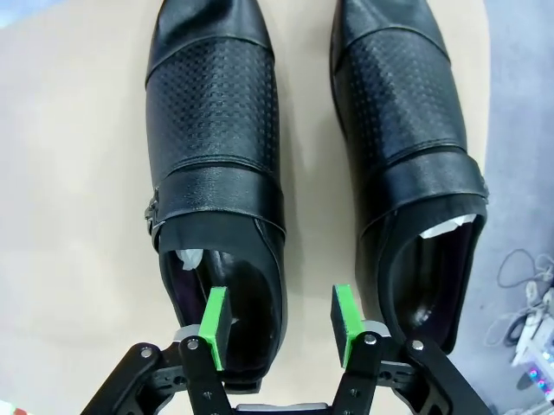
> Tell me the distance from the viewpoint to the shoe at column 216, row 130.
5.8 in
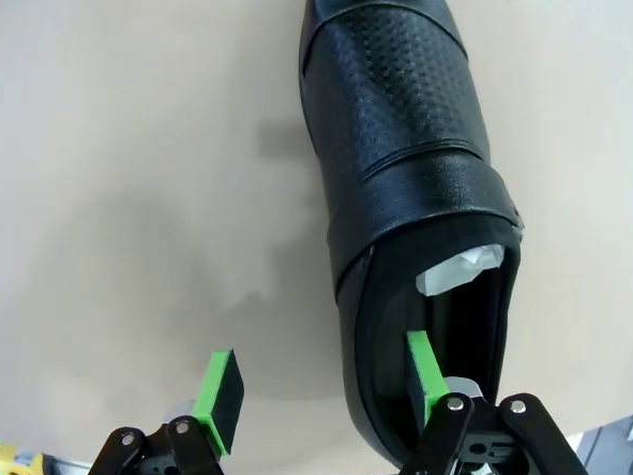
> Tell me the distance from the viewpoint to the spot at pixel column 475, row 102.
6.1 in
